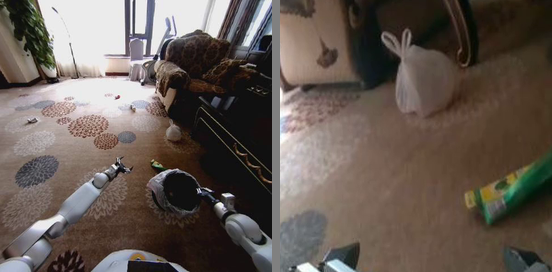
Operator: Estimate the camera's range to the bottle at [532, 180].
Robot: Its depth is about 54.5 centimeters.
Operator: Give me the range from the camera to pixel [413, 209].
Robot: 68.2 centimeters from the camera.
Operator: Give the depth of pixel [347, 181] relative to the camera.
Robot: It's 89.4 centimeters away.
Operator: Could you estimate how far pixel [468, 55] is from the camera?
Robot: I'd estimate 117.8 centimeters.
